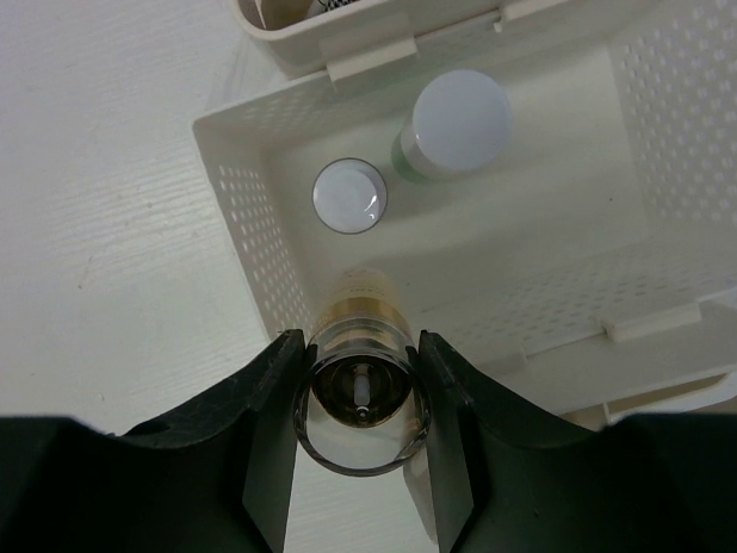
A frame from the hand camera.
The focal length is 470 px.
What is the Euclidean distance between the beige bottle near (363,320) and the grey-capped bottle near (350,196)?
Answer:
0.042 m
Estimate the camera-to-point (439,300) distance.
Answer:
0.269 m
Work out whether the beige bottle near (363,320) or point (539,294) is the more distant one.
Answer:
point (539,294)
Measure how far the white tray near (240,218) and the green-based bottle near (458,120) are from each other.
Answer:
0.089 m
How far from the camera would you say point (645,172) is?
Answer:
0.247 m
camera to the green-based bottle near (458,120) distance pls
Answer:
0.140 m
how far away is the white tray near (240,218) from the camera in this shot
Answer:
0.179 m
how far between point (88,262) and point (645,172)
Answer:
0.309 m
